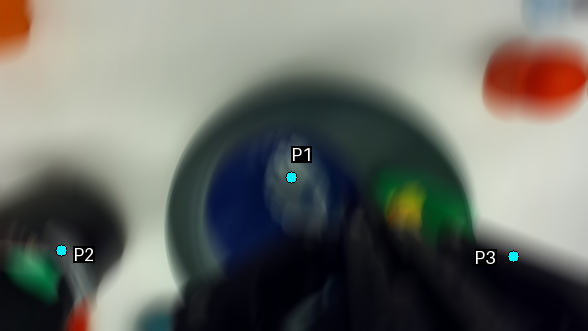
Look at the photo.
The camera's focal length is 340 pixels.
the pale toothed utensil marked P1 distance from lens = 188 millimeters.
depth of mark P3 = 106 millimeters.
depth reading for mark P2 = 239 millimeters.
